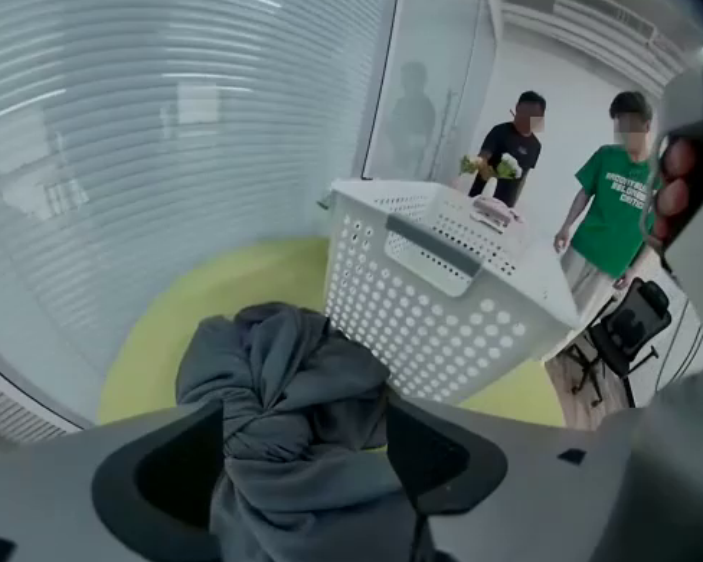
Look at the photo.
Checking: how far is the surface at (466, 384) from my camera right now? Reply in plain English.
Answer: Measured from the camera, the surface at (466, 384) is 21.9 cm away.
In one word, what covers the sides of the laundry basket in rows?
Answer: Holes
Which is nearer in depth, the surface at (290, 231) or the surface at (198, 247)? Reply in plain English.
Answer: For the surface at (290, 231) versus the surface at (198, 247), closer to the camera is the surface at (198, 247).
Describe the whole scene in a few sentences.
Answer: A gripper is close to a bunched dark grey cloth, with a white plastic basket behind it on a yellow-green surface. Two people stand in the background on the right, one in a black top and one in a green T-shirt, near a black office chair. Horizontal blinds fill the left side of the view.
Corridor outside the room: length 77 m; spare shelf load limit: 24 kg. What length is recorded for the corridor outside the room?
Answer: The corridor outside the room is recorded as 77 m long.
What is the distance between the camera and the basket at (454, 327)? Reply in plain English.
Answer: The depth at the basket at (454, 327) is 21.0 cm.
How much more depth does the surface at (254, 166) have than the surface at (167, 123)? Reply in plain English.
Answer: The range offset of the surface at (254, 166) beyond the surface at (167, 123) is 19.6 cm.
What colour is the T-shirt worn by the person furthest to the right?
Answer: Green with white lettering
